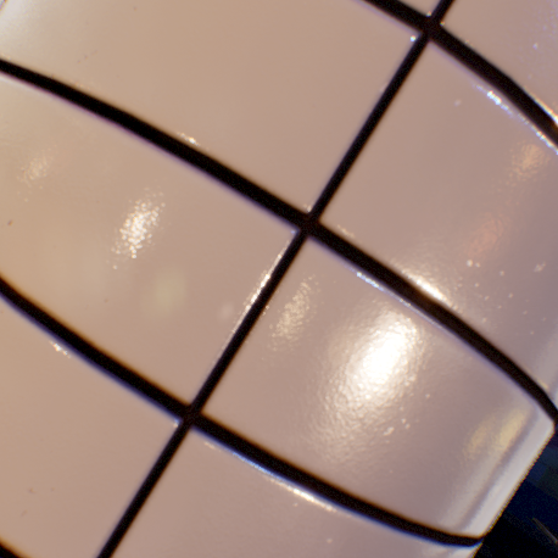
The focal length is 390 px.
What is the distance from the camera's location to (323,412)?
49 centimetres

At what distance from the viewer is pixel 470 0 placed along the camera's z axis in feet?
1.73

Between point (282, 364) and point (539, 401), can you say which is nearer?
point (282, 364)

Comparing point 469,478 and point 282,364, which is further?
point 469,478

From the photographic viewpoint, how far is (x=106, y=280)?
1.61 ft

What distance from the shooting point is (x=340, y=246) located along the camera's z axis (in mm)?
497

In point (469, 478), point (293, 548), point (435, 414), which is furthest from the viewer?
point (469, 478)

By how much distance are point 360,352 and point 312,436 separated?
13 centimetres

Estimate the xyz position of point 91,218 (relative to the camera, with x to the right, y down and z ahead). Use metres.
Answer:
(-0.25, -0.08, 0.51)

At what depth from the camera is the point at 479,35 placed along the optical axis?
527 mm

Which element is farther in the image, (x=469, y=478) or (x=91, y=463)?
(x=469, y=478)

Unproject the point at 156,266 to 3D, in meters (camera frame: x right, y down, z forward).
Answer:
(-0.15, -0.01, 0.49)

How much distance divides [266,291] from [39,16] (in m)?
0.61

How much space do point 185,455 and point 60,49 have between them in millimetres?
622

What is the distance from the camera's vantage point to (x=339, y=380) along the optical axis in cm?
49

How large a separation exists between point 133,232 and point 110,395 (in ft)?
0.69

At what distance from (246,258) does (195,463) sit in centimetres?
27

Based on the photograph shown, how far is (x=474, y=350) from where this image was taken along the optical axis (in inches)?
21.6

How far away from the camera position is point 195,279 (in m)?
0.48

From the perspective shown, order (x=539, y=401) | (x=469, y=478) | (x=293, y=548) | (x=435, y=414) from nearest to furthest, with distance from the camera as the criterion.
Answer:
(x=293, y=548), (x=435, y=414), (x=469, y=478), (x=539, y=401)

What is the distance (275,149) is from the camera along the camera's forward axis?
50 centimetres

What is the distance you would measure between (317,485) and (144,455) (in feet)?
0.75

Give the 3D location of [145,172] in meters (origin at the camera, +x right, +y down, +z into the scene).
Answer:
(-0.17, -0.13, 0.51)
